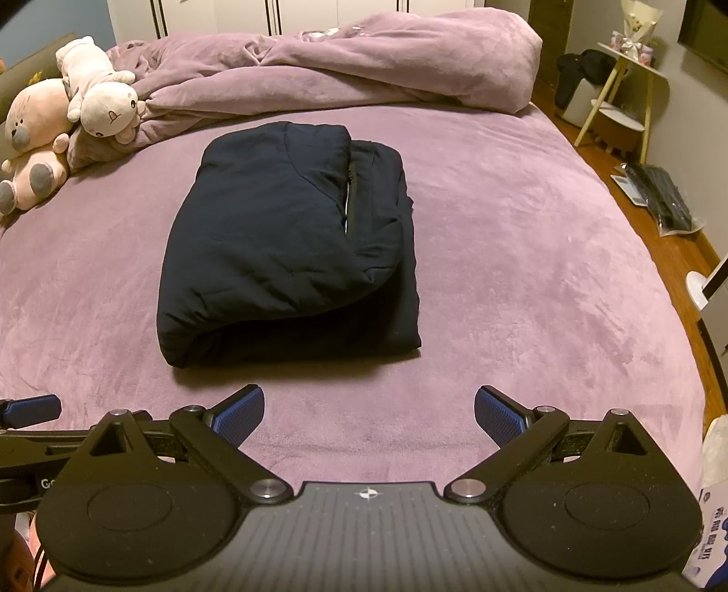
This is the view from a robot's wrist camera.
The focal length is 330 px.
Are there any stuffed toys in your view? Yes, at the left.
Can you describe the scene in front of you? You are looking over a bed covered in soft pinkish-purple fabric, with a folded dark garment or cloth lying on it and a bunched-up cover along the far side. Plush toys rest at the left, and your two gripper fingers are open in the foreground. To the right are a wooden floor and a small table with light wooden legs.
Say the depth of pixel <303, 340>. Depth: 11.7 in.
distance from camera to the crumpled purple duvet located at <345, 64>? The crumpled purple duvet located at <345, 64> sits about 24.7 in away.
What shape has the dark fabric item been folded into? It is folded into a roughly rectangular bundle.
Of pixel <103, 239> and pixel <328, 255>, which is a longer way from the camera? Pixel <103, 239> is farther.
